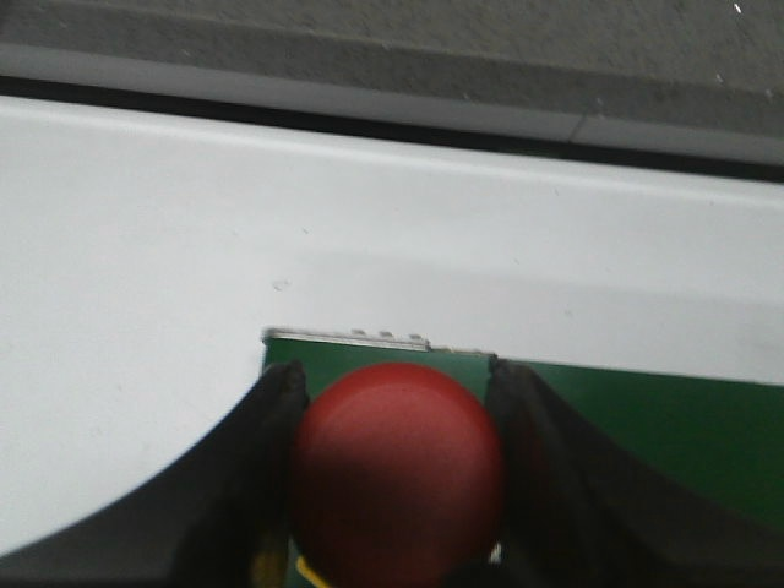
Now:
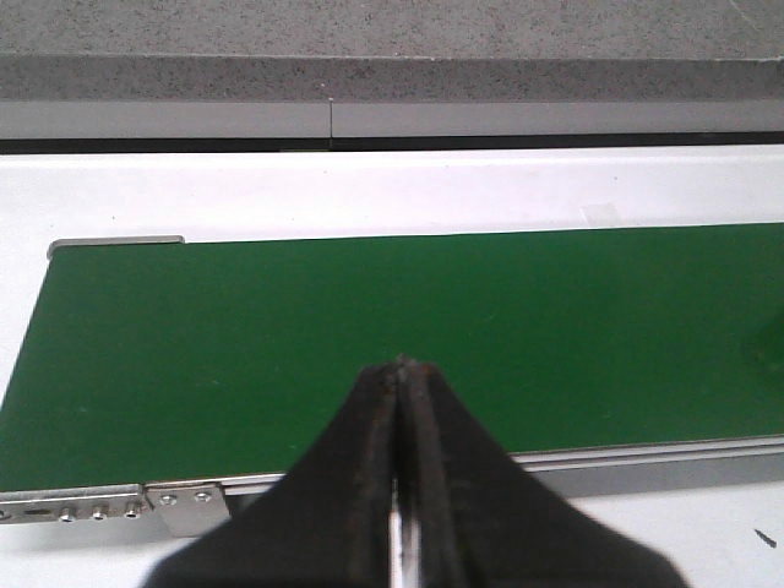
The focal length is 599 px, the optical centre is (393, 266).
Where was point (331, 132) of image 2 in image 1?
[570, 138]
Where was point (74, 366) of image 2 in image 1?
hidden
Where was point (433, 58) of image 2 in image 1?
[768, 90]
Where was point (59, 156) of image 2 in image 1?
[237, 127]
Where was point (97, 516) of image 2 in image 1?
out of view
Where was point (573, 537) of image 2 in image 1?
on the gripper
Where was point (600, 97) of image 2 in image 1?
out of view
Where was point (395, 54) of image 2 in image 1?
[716, 78]
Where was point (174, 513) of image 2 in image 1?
out of view
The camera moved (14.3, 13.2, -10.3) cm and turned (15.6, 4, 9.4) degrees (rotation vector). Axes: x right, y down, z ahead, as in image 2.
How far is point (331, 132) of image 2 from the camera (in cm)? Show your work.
Same point in image 1: (570, 138)
Lens distortion: small
Without the rotation = (570, 138) rotated by (-15.6, -4, -9.4) degrees = (512, 281)
Shift in x = 512 - 331 = 181 px
Pixels from centre = 512 - 393 = 119 px
Depth = (focal length * move right - pixels from centre * move ahead) / shift = (599 * 14.3 - 119 * (-10.3)) / 181 = (8565.7 - (-1225.7)) / 181 = 9791.4 / 181 = 54.1 cm
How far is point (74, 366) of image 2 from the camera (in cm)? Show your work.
Same point in image 1: hidden, so can't triangulate
Depth by eye ≈ 31.6 cm
